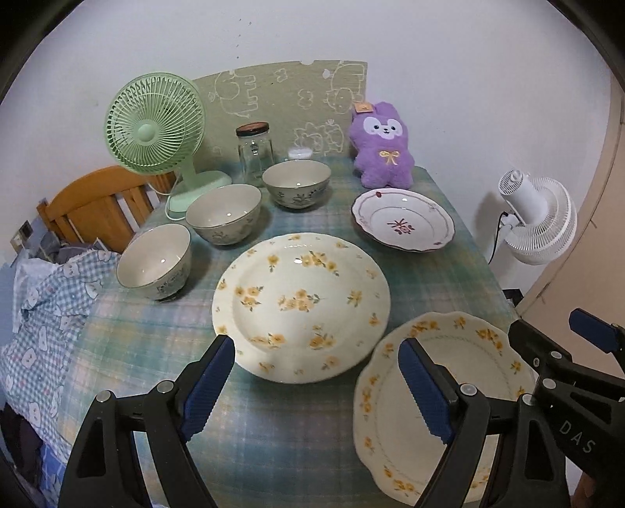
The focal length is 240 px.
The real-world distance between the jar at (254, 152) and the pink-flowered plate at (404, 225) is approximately 324 millimetres.
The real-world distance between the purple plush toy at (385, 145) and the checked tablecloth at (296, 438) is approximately 522 millimetres.
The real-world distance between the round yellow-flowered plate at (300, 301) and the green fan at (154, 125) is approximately 387 millimetres.
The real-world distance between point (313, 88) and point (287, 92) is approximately 64 millimetres.
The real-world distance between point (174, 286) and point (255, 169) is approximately 311 millimetres.
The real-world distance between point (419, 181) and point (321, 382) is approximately 504 millimetres.
